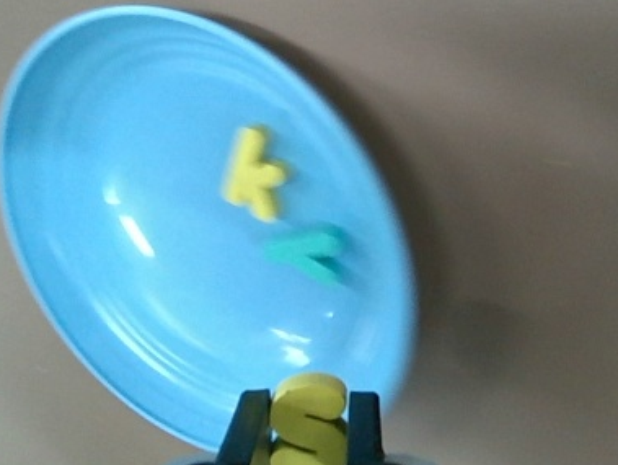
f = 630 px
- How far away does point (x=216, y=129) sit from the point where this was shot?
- approximately 242 mm
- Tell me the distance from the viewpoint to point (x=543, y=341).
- approximately 224 mm
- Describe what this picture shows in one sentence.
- A gripper holds a yellow S-shaped piece near a blue plate with a yellow letter K and a teal V-shaped piece on it.
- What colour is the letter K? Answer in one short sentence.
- The letter K is yellow.
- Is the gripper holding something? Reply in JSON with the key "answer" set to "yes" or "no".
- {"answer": "yes"}
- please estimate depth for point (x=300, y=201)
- approximately 237 mm
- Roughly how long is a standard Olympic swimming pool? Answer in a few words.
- 50 metres long
